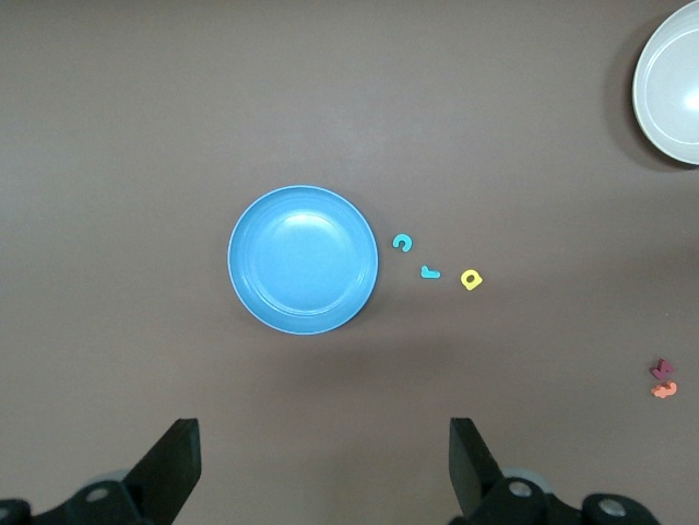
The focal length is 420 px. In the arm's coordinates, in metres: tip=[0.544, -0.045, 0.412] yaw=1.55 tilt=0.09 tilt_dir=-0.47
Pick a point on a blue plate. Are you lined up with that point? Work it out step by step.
Blue plate: pixel (303, 259)
Going straight down, the gripper lands at: (357, 261)
Gap right in the image ≈ -0.075 m
Gap up in the image ≈ 0.002 m
Image right, in the arm's axes = (cos(yaw), sin(yaw)) = (cos(1.55), sin(1.55)) = (0.021, 1.000)
Image up, in the arm's axes = (-sin(yaw), cos(yaw)) = (-1.000, 0.021)
Move = gap right × image right + gap up × image up = -0.075 × (0.021, 1.000) + 0.002 × (-1.000, 0.021) = (-0.004, -0.075) m
Target = tip + move = (0.544, -0.045) + (-0.004, -0.075) = (0.540, -0.120) m
Length of the move = √((-0.004)² + (-0.075)²) = 0.075 m
Lined up (within 0.02 m)? 0.075 ≥ 0.02, so no
